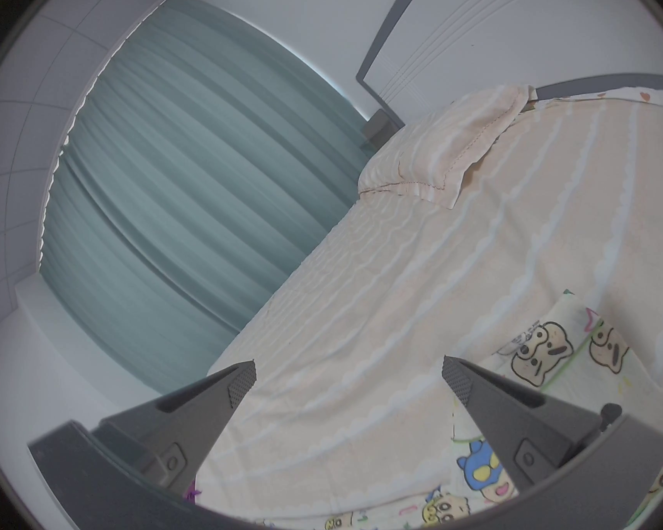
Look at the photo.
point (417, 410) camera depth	159 mm
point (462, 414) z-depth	123 mm
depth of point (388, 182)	624 mm
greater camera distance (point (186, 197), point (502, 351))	point (186, 197)
